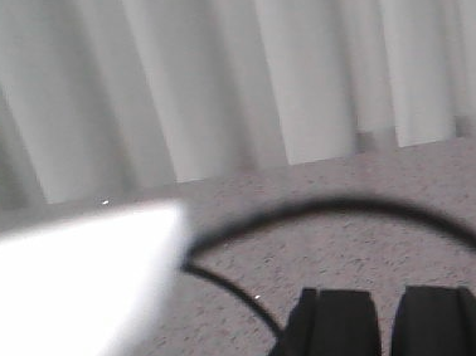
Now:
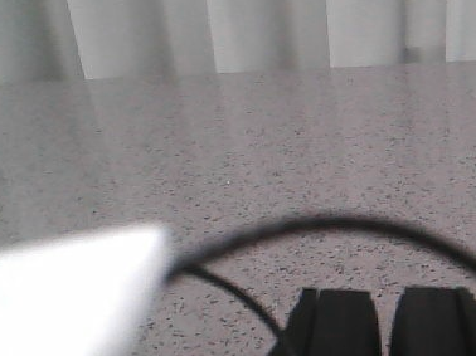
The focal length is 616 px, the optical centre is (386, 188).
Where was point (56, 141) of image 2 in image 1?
hidden
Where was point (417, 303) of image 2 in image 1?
on the gripper
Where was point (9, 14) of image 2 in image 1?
out of view
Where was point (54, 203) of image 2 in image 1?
out of view
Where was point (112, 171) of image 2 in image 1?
hidden
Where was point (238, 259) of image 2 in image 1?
out of view
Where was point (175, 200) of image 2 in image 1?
out of view
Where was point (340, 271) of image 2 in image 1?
out of view
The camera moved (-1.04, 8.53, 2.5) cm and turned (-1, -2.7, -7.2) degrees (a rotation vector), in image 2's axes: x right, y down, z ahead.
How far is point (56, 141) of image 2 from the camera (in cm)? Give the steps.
Match in image 1: hidden, so can't triangulate
Depth ~ 51.2 cm
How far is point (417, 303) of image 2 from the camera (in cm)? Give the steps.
Match in image 1: it moves with the camera, so can't triangulate
Depth ~ 11.2 cm
